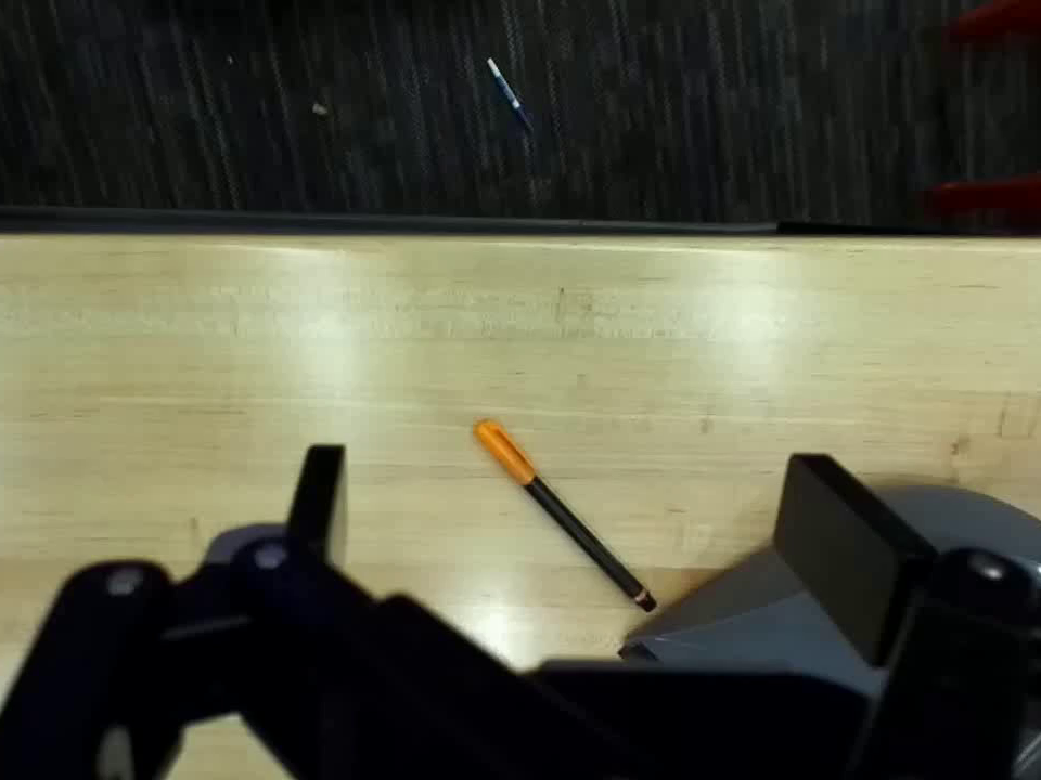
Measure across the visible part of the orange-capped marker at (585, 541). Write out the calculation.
Actual size ≈ 14.6 cm
Edges: (478, 421), (648, 611)
Size in pixels = √((648 − 478)² + (611 − 421)²) = 255 px
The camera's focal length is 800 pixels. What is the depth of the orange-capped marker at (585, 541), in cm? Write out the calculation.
Depth = focal length × actual size ÷ size in pixels = 800 × 14.6 ÷ 255 = 45.8 cm
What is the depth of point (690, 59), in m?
1.183
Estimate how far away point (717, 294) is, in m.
0.415
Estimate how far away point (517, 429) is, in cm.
43.4
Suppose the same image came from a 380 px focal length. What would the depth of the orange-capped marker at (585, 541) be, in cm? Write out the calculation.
Depth = focal length × actual size ÷ size in pixels = 380 × 14.6 ÷ 255 = 21.8 cm
